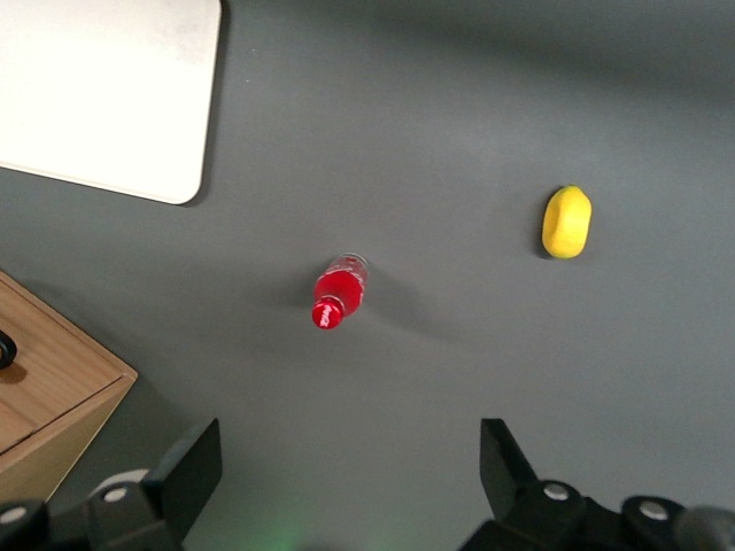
### How far is the surface at x=481, y=147 from where the picture was taken?
54.4cm

### How far is the surface at x=55, y=83 from where the picture was taken?
55.8cm

### How far is the surface at x=570, y=495 from where the picture was taken?
9.4cm

### How far is the surface at x=600, y=156 from where the picture was taken?
53.8cm

### How far is the surface at x=399, y=470 from where the picture was taken?
64.4cm

### How far is the surface at x=153, y=208 from where the picture was taken?
58.5cm

### In this photo, does the surface at x=172, y=67 lie less than 40cm from the point the shot was taken from?
No

